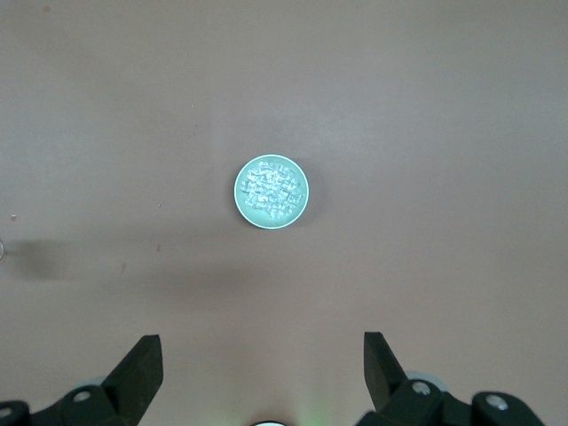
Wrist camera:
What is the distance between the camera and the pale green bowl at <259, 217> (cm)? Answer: 64.4 centimeters
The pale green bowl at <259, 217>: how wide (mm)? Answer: 134 millimeters
